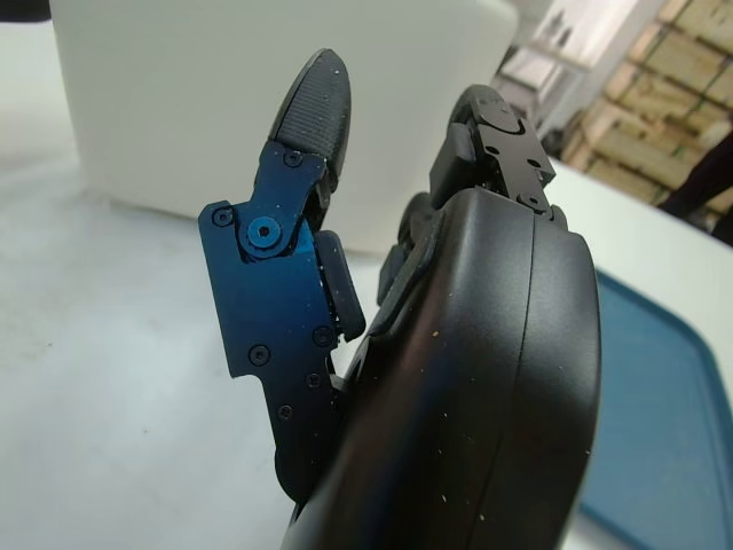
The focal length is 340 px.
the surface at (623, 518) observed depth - 174 millimetres
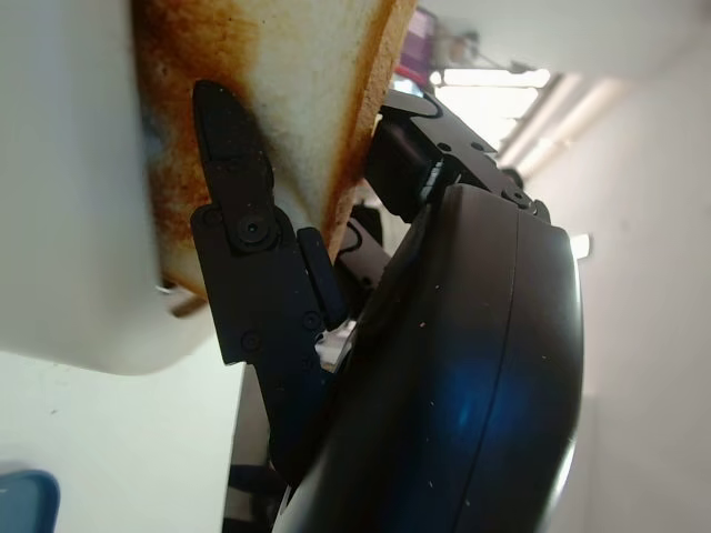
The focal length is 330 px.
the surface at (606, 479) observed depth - 2604 millimetres
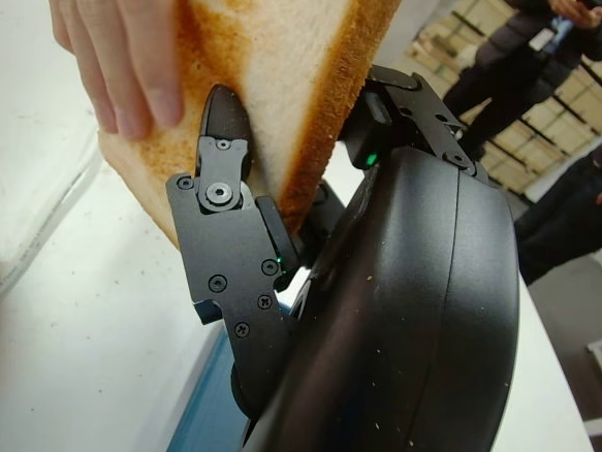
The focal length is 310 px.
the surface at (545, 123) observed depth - 2281 millimetres
